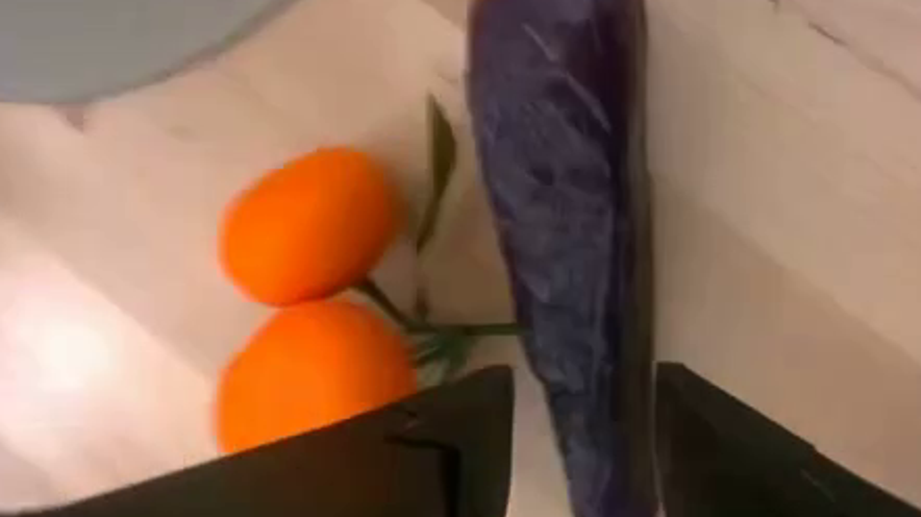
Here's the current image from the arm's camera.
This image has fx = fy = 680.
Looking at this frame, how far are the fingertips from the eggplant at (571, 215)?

I estimate 0.035 m.

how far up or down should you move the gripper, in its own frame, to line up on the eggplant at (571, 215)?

Move 0.023 m up.

